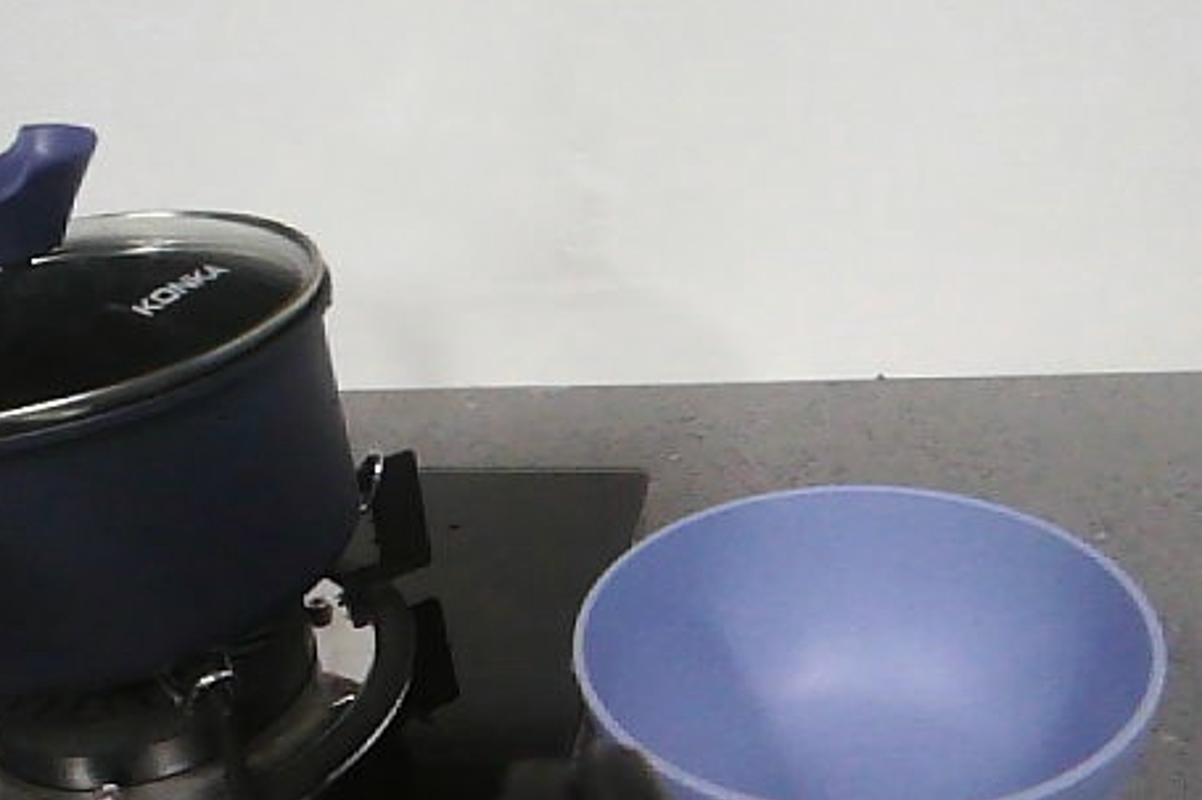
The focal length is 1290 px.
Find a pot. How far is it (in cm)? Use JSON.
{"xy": [51, 439], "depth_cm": 32.0}
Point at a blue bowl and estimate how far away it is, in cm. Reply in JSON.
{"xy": [888, 690], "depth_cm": 40.5}
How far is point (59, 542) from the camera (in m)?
0.335
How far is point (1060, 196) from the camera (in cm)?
58.7
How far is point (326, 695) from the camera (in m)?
0.435
